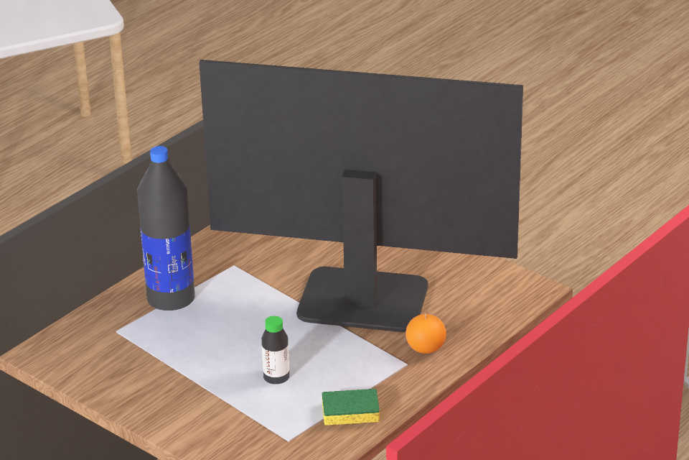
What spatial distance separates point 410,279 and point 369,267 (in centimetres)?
14.2

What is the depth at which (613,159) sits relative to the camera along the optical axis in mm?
5135

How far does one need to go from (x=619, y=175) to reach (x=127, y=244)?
1.69 m

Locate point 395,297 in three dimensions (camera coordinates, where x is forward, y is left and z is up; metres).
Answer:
(3.560, -0.092, -0.122)

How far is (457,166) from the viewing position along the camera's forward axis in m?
3.37

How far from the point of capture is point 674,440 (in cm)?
359.0

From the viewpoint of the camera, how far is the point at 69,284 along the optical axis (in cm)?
374.1

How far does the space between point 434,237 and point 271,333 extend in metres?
0.35

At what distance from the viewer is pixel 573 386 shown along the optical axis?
318.4cm

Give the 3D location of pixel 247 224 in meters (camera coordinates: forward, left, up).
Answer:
(3.524, 0.174, 0.010)

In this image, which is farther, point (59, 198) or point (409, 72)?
point (409, 72)

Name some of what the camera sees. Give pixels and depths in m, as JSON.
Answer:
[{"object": "bottle", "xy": [165, 234], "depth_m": 3.466}]

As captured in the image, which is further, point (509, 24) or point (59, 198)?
point (509, 24)

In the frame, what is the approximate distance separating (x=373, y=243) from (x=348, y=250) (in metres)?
0.05

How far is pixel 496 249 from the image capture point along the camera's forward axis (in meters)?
3.45

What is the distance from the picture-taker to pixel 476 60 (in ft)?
18.40

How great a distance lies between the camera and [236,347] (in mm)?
3459
